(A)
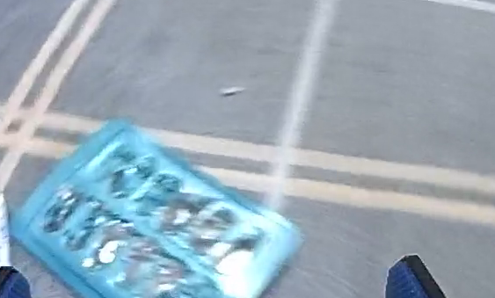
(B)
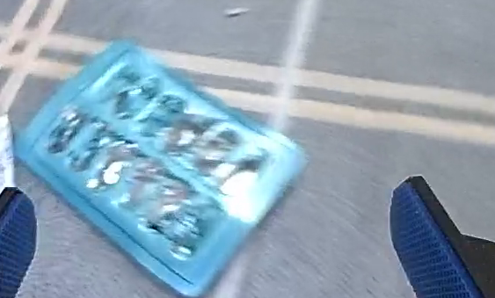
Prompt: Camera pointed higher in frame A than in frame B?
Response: yes

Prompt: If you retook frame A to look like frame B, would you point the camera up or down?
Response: down

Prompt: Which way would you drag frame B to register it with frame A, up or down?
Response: down

